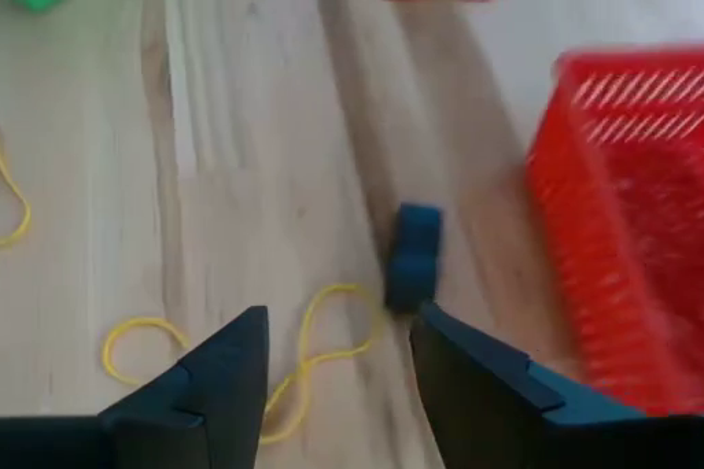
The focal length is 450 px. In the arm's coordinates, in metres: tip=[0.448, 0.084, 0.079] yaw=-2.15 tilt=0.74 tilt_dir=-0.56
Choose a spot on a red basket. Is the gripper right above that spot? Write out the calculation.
Red basket: at (631, 157)
Where the gripper would land: (334, 367)
Offset right in the image ≈ 0.150 m
Offset up in the image ≈ 0.099 m
Image right, in the arm's axes = (cos(yaw), sin(yaw)) = (cos(-2.15), sin(-2.15)) = (-0.547, -0.837)
Image up, in the arm's axes = (-sin(yaw), cos(yaw)) = (0.837, -0.547)
Move = offset right × image right + offset up × image up = 0.150 × (-0.547, -0.837) + 0.099 × (0.837, -0.547) = (0.001, -0.180) m
Target = tip + move = (0.448, 0.084) + (0.001, -0.180) = (0.449, -0.096) m
Length of the move = √(0.001² + (-0.180)²) = 0.180 m
Lined up (within 0.02 m)? 0.180 ≥ 0.02, so no
